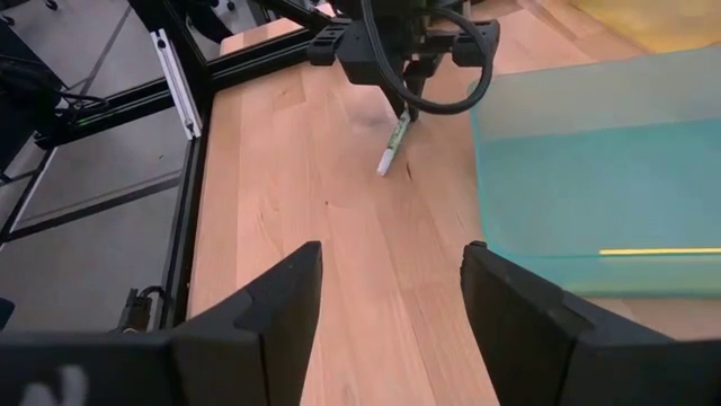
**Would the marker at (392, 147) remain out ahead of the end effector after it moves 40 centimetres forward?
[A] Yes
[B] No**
[B] No

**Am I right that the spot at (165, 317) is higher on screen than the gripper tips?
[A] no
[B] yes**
[A] no

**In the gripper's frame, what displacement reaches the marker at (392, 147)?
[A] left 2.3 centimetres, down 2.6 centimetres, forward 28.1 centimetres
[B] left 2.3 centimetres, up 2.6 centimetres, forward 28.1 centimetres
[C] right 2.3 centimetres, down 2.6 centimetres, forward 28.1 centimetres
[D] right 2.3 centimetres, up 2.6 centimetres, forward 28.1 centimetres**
[C] right 2.3 centimetres, down 2.6 centimetres, forward 28.1 centimetres

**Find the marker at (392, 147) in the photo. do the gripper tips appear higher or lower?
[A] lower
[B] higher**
[A] lower

